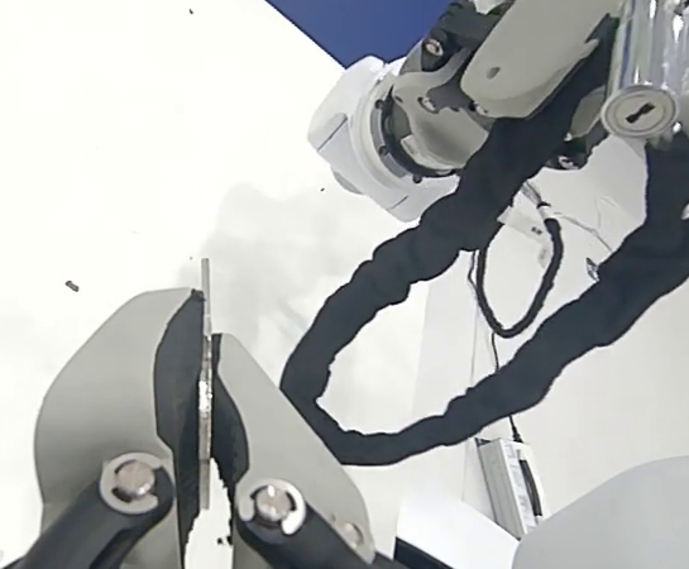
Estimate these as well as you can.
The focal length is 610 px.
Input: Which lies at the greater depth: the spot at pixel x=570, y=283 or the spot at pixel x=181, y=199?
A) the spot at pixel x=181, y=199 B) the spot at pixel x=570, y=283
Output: B) the spot at pixel x=570, y=283
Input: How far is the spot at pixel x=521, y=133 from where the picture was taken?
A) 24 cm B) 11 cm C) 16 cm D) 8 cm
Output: A) 24 cm
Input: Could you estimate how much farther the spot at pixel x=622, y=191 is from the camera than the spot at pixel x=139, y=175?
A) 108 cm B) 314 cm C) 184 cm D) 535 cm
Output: B) 314 cm
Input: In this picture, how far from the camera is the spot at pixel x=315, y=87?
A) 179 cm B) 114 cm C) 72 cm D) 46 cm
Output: C) 72 cm
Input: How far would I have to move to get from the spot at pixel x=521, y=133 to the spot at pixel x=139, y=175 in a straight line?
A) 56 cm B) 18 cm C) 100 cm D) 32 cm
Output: D) 32 cm
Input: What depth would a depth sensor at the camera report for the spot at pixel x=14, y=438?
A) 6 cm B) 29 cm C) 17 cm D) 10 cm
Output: B) 29 cm
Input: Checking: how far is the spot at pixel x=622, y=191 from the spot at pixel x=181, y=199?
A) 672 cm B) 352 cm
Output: B) 352 cm
